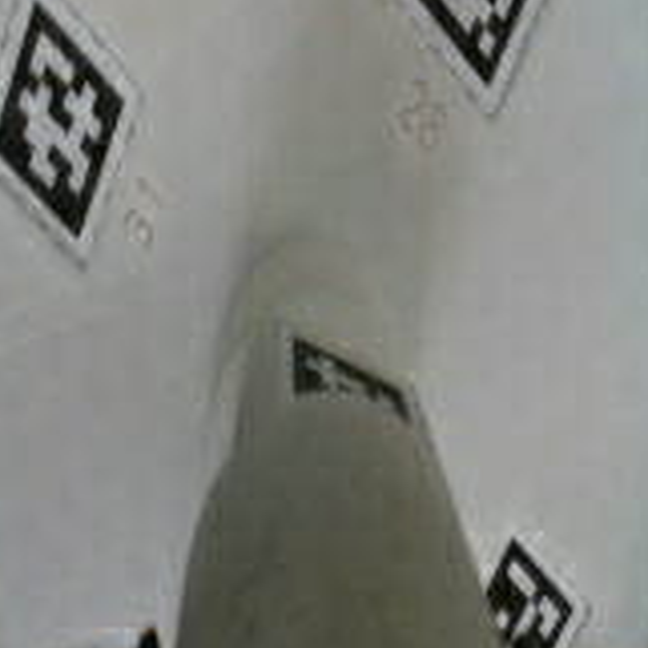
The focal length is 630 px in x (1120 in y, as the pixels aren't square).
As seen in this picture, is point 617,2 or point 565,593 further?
point 565,593

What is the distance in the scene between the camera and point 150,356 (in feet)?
0.458

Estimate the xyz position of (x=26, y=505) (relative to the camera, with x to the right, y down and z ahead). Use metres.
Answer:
(-0.068, 0.023, 0.142)

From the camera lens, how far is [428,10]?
0.442 feet

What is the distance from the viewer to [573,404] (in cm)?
15.2

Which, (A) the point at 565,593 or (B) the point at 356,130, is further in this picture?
(A) the point at 565,593

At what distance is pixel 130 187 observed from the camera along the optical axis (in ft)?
0.438

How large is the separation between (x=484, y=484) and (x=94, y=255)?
9.4cm

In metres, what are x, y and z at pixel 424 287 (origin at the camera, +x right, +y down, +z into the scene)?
(0.022, -0.005, 0.144)

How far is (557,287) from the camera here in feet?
0.481

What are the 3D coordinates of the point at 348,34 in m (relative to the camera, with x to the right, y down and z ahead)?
(0.005, -0.034, 0.134)

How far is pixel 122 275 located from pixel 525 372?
9.2 cm

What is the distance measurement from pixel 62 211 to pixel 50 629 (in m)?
0.057

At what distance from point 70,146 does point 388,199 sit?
0.221 feet

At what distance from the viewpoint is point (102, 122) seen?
0.428ft

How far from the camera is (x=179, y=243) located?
5.37 inches

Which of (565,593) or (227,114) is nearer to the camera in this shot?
(227,114)

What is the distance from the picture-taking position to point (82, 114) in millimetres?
130

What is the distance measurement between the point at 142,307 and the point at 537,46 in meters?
0.090

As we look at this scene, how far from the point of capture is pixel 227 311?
0.457 ft
